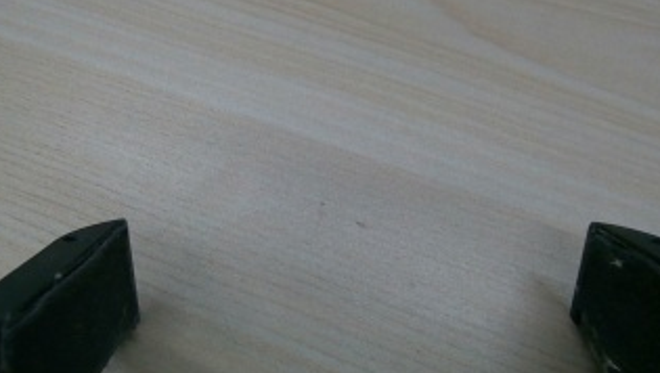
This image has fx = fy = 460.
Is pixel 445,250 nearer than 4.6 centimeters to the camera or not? No
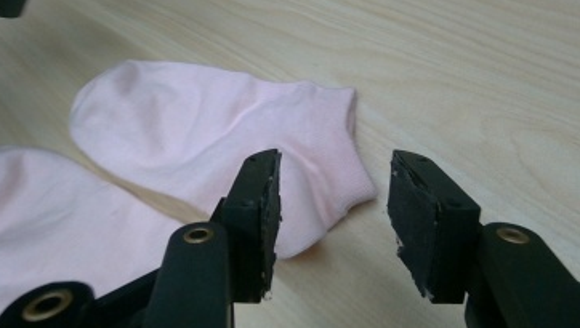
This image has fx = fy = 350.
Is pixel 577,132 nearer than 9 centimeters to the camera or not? No
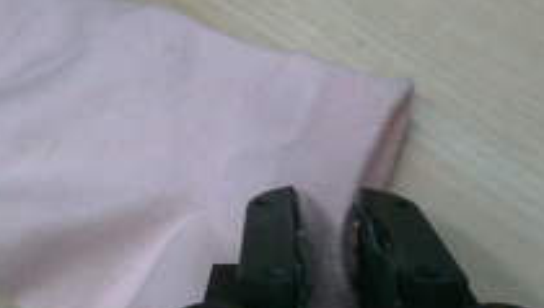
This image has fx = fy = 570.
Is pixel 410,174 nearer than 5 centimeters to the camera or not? No
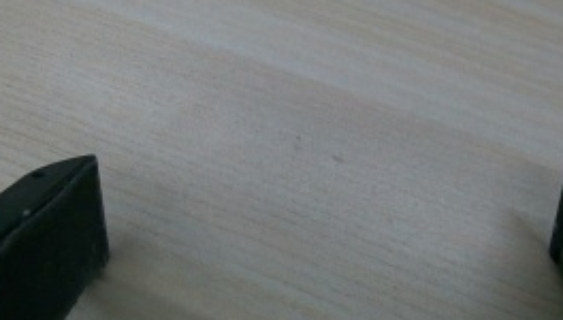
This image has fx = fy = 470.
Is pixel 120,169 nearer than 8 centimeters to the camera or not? No
